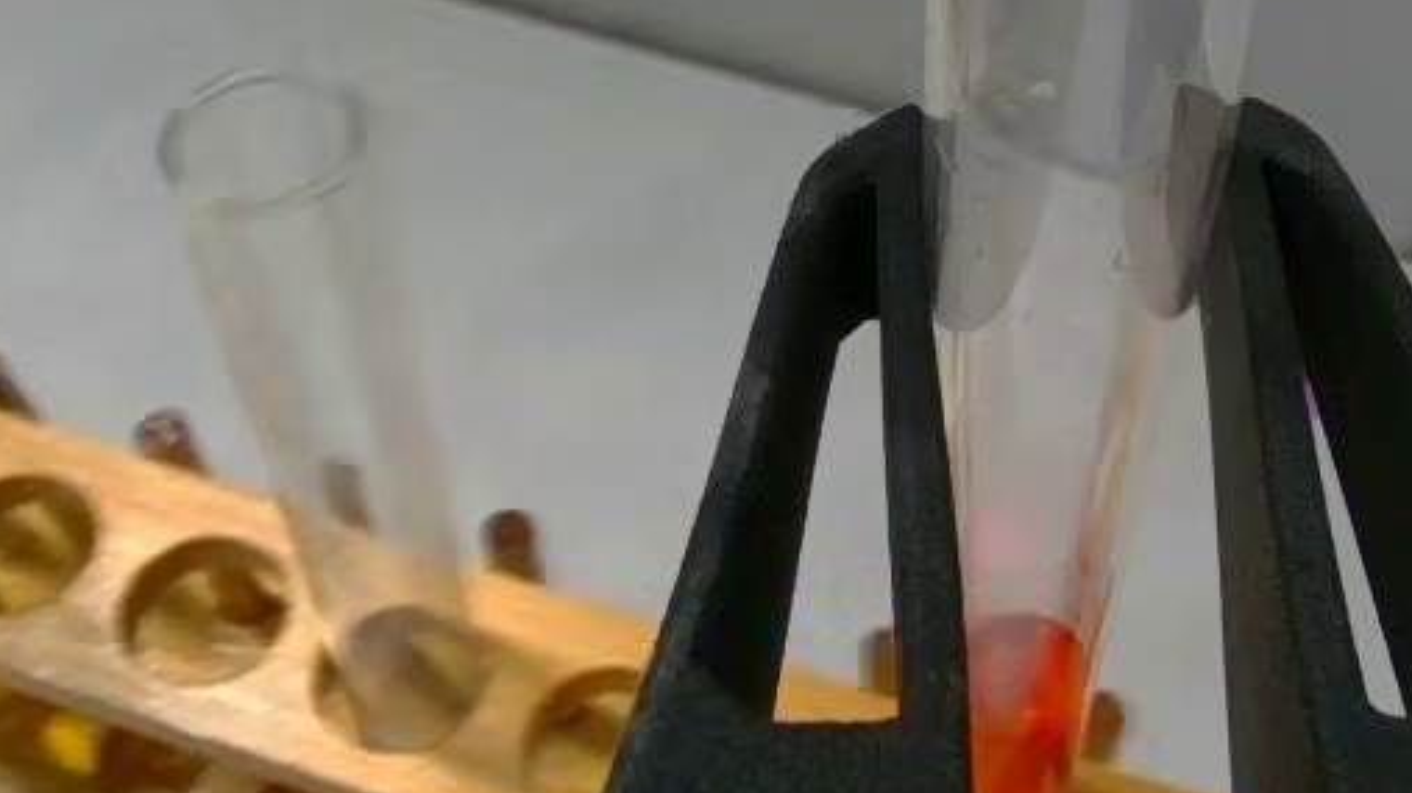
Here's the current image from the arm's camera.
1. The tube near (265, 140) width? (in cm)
1.6
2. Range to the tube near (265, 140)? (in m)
0.162
